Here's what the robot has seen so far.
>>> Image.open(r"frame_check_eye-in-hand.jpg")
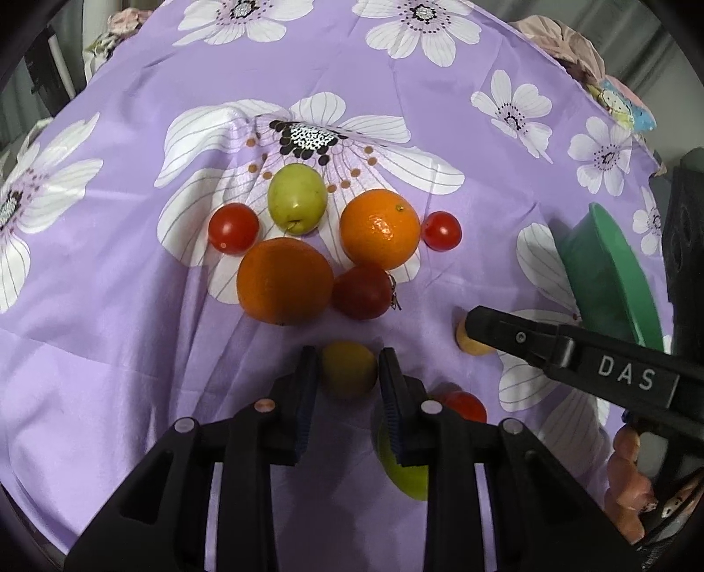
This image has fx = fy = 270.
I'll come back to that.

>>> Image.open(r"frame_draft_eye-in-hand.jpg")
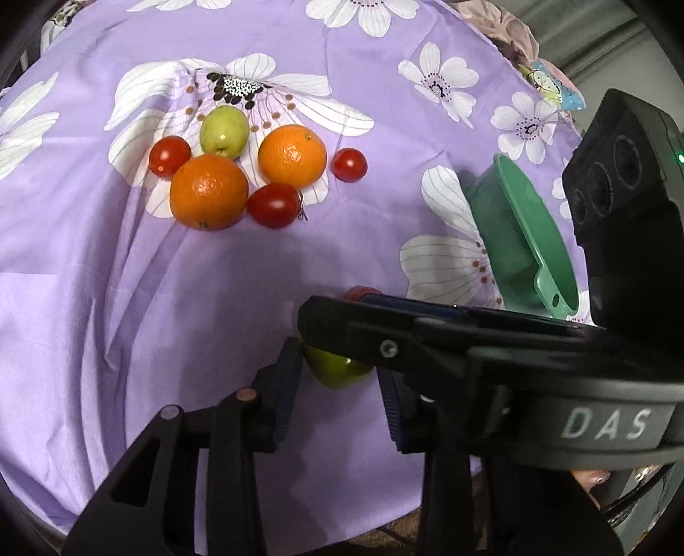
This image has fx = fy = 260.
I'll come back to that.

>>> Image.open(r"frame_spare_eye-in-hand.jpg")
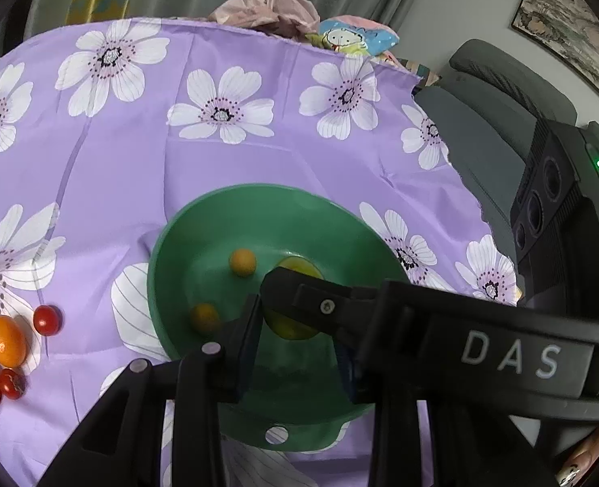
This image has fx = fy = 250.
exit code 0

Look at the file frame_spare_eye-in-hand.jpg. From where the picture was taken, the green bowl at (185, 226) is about 6.8 in away.
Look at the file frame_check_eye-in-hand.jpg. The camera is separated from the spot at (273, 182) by 5.3 in.
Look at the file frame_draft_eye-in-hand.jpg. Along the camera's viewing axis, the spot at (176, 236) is 4.7 in out.
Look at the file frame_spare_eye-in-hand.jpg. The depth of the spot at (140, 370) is 2.4 in.
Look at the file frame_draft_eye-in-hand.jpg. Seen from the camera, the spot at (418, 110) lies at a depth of 12.4 in.
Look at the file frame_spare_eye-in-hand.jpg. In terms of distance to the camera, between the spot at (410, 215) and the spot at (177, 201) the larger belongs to the spot at (410, 215).
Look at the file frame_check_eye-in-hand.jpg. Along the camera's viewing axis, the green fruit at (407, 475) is 3.5 in out.
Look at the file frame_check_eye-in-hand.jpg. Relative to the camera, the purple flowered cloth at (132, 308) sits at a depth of 3.2 in.
